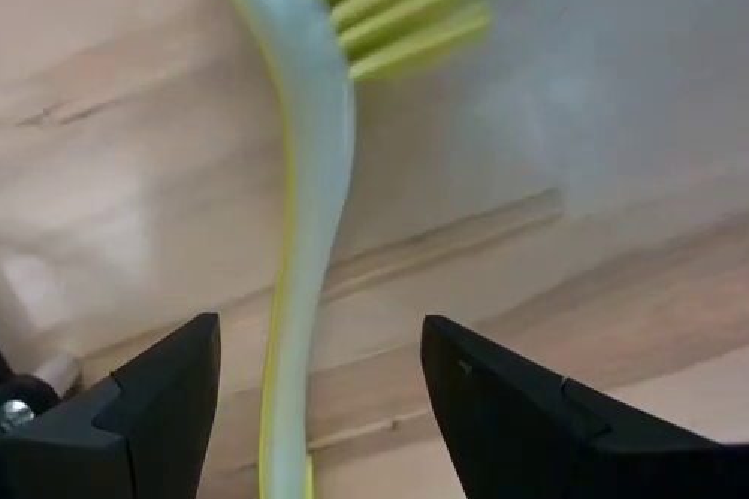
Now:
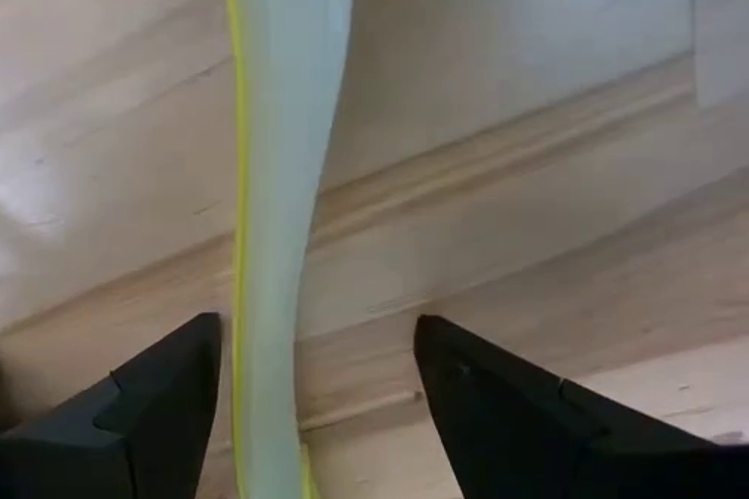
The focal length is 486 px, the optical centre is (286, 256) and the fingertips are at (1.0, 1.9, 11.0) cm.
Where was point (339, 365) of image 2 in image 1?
[336, 396]
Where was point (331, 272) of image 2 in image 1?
[333, 322]
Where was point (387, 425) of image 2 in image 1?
[369, 450]
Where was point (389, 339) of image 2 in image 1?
[371, 377]
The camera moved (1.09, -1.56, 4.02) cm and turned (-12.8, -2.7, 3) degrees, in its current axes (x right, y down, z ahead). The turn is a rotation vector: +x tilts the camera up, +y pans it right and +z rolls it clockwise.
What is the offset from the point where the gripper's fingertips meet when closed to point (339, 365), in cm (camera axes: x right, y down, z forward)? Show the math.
In image 1: (336, 396)
Lens distortion: small
With the camera's turn undone = (336, 396) rotated by (12.8, 2.7, -3) degrees = (361, 281)
Parallax in y = 281 − 365 = -84 px
Pixels from centre = 281 − 256 = 25 px
Depth = (focal length × move down − pixels from centre × move ahead) / parallax = (486 × (-1.56) − 25 × 4.02) / (-84) = (-758.16 − 100.5) / (-84) = -858.66 / (-84) = 10.2 cm
Right of the camera = (x − centre x) × depth / focal length = (339 − 286) × 10.2 / 486 = 1.1 cm
Down from the camera = (y − centre y) × depth / focal length = (365 − 256) × 10.2 / 486 = 2.3 cm
Offset = (right, down, depth) − fingertips = (1.1, 2.3, 10.2) − (1.0, 1.9, 11.0) = (0.1, 0.4, -0.8) cm
Between the fingers? yes
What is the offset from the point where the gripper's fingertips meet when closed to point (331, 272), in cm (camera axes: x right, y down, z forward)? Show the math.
In image 1: (333, 322)
Lens distortion: small
With the camera's turn undone = (333, 322) rotated by (12.8, 2.7, -3) degrees = (357, 210)
Parallax in y = 210 − 272 = -62 px
Pixels from centre = 210 − 256 = -46 px
Depth = (focal length × move down − pixels from centre × move ahead) / parallax = (486 × (-1.56) − (-46) × 4.02) / (-62) = (-758.16 − (-184.92)) / (-62) = -573.24 / (-62) = 9.2 cm
Right of the camera = (x − centre x) × depth / focal length = (331 − 286) × 9.2 / 486 = 0.9 cm
Down from the camera = (y − centre y) × depth / focal length = (272 − 256) × 9.2 / 486 = 0.3 cm
Offset = (right, down, depth) − fingertips = (0.9, 0.3, 9.2) − (1.0, 1.9, 11.0) = (-0.1, -1.6, -1.8) cm
Between the fingers? no
